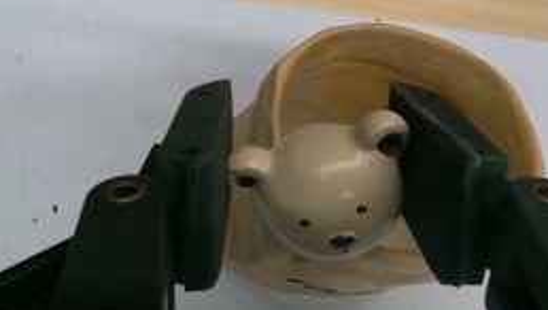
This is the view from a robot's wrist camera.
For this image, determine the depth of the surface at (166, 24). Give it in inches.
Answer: 7.9
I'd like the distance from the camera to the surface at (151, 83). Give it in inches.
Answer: 7.5
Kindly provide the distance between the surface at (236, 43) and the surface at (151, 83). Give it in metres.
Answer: 0.042
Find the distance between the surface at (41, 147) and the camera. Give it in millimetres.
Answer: 173
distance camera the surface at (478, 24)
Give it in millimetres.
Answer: 267
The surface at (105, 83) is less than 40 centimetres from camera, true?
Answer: Yes.
